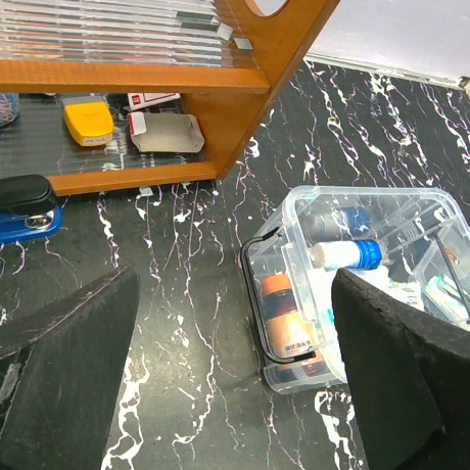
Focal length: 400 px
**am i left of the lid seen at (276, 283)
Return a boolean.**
True

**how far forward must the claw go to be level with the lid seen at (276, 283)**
Around 13.1 cm.

